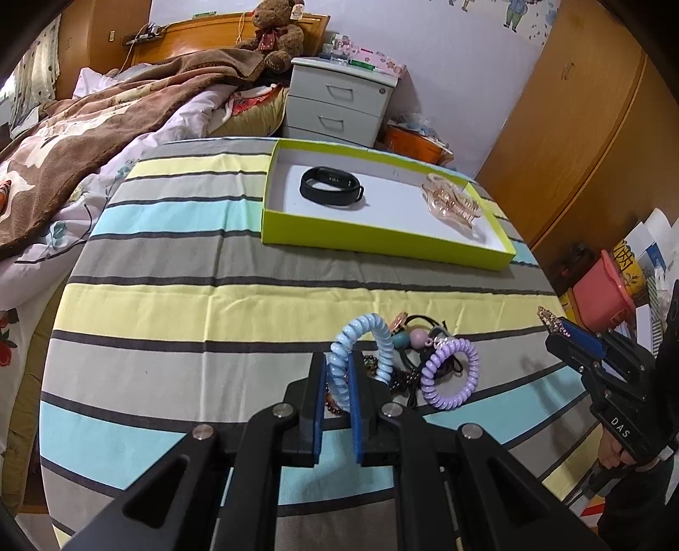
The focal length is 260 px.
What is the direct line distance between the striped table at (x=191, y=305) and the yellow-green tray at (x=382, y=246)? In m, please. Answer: 0.163 m
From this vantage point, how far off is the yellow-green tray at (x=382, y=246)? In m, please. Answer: 0.225 m
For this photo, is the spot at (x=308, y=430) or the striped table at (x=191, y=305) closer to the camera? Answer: the spot at (x=308, y=430)
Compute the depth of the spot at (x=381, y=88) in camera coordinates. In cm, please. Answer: 72.2 cm
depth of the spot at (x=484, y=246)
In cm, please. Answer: 29.7 cm
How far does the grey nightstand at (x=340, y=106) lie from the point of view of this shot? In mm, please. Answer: 812 mm
